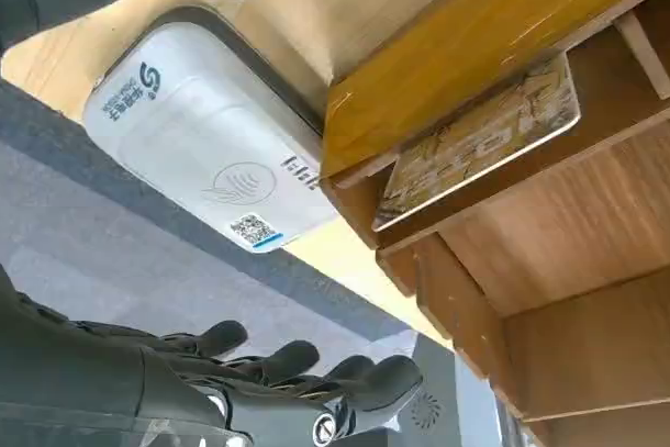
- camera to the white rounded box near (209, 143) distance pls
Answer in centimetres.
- 21.1 centimetres.
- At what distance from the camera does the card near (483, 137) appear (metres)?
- Maybe 0.116 metres.
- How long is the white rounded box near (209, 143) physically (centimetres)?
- Probably 12.0 centimetres.
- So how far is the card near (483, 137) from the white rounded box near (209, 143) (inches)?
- Somewhere around 5.1 inches.
